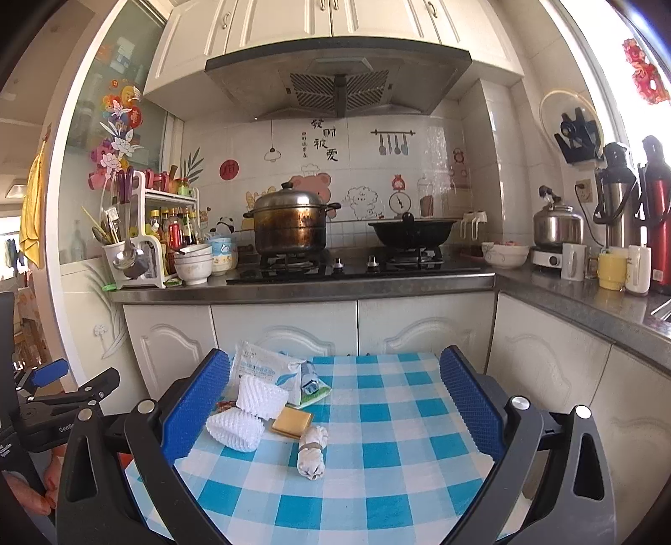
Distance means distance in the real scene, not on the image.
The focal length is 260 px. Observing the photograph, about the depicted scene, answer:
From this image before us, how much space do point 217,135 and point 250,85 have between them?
43.5cm

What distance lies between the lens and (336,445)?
0.356m

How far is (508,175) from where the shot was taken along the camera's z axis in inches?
32.78

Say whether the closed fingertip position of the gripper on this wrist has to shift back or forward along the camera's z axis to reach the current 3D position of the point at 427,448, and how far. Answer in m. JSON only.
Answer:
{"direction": "forward", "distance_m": 0.201}

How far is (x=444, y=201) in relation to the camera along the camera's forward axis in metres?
1.117

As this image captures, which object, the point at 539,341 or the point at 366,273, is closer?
the point at 539,341

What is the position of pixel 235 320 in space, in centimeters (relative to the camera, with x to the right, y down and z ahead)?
(-28.6, 12.1, 67.8)

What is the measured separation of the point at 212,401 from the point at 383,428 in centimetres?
39.5

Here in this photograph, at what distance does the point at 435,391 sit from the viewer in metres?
0.487

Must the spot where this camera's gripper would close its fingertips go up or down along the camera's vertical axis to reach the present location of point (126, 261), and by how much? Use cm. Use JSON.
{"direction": "up", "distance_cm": 8.4}

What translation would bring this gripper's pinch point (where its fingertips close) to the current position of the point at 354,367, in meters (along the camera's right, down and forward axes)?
(0.041, 0.188, 0.487)

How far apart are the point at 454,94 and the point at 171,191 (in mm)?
1371

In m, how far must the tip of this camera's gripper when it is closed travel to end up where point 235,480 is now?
0.326

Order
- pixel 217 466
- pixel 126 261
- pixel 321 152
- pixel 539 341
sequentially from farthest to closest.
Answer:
1. pixel 321 152
2. pixel 126 261
3. pixel 539 341
4. pixel 217 466

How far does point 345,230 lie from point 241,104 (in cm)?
74.9

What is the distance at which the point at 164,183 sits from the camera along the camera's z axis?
0.738 metres

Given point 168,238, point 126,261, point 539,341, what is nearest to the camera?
point 539,341

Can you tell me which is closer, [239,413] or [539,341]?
[239,413]

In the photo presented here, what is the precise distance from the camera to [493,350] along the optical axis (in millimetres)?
654

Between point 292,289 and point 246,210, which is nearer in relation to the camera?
point 292,289

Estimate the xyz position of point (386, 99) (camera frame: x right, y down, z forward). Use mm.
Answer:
(224, -810, 961)

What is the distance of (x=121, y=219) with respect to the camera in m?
0.582

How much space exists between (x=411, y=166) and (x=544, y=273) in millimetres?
764

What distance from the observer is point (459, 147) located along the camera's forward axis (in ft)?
3.486

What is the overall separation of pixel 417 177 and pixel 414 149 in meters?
0.139

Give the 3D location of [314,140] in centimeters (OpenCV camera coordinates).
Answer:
(-10.5, -63.5, 107.6)

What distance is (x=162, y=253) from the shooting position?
27.43 inches
